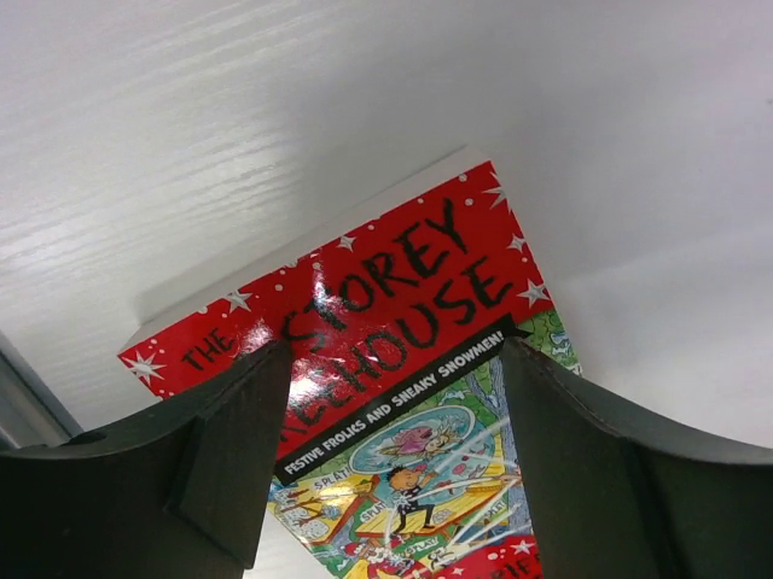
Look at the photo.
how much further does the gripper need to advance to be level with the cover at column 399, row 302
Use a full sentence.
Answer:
The axial distance from the jaws to the cover at column 399, row 302 is 0.7 cm.
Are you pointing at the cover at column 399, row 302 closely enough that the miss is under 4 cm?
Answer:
Yes
